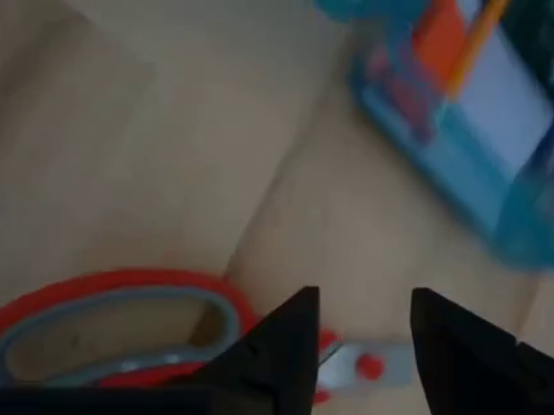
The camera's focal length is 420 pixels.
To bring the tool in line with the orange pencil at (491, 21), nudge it right.
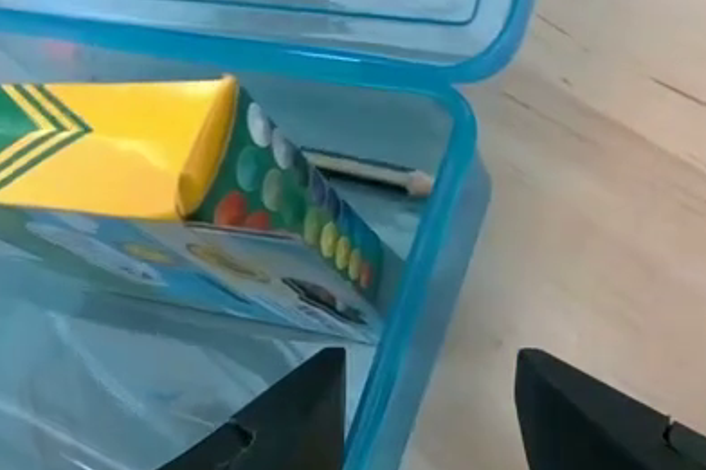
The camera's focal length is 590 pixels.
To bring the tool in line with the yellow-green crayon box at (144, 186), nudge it left.
